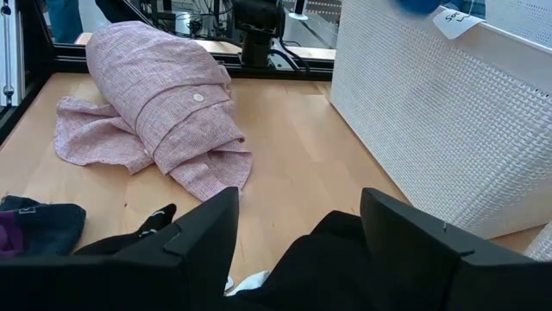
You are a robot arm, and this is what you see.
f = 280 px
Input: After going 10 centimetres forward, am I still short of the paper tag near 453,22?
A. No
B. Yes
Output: B. Yes
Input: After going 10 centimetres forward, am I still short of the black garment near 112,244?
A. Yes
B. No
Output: B. No
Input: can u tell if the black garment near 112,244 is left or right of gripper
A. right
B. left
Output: B. left
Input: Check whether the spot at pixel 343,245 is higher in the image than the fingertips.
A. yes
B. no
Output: B. no
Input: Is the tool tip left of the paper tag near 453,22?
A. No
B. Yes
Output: B. Yes
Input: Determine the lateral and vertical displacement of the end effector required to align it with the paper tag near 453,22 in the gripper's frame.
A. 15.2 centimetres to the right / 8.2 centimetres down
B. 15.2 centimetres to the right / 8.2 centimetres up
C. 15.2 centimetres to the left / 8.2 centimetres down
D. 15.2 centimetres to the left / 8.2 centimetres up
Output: B. 15.2 centimetres to the right / 8.2 centimetres up
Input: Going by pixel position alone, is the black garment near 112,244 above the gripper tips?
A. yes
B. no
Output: B. no
